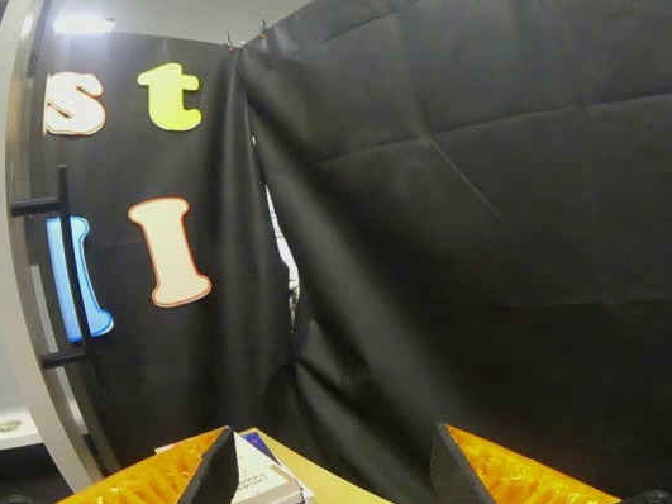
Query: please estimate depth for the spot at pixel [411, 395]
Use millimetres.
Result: approx. 872 millimetres
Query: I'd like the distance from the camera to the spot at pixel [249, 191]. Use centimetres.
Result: approx. 115.5 centimetres
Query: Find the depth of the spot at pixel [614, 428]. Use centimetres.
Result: approx. 57.2 centimetres
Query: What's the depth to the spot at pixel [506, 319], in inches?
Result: approx. 28.5 inches
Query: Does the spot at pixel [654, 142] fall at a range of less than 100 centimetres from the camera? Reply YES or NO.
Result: YES
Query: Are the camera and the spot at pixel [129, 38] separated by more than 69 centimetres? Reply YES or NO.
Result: YES
